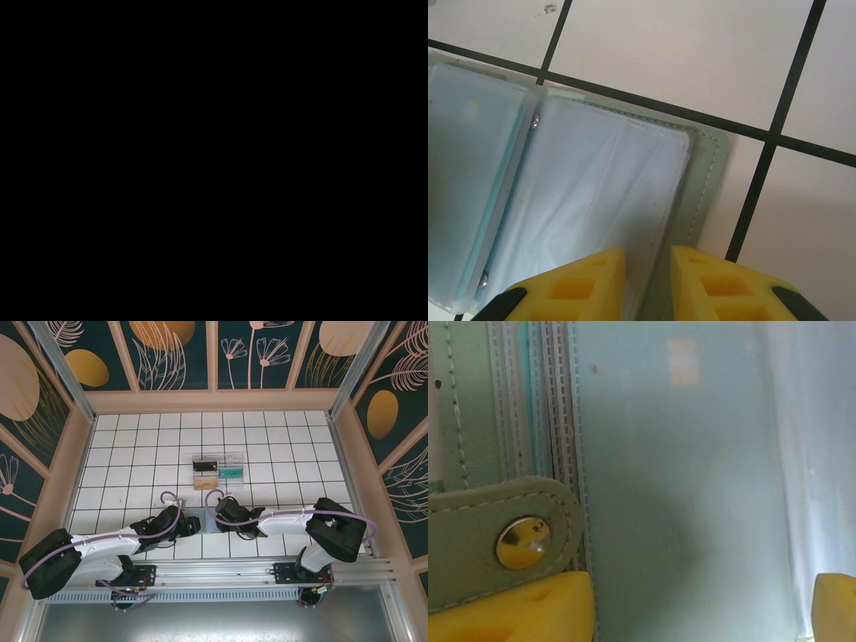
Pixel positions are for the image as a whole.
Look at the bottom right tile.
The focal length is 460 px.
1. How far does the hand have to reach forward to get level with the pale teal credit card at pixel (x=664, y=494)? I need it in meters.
Roughly 0.021 m
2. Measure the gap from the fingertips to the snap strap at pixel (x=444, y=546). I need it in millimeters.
Roughly 49 mm
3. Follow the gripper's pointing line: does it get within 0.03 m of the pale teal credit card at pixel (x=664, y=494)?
Yes
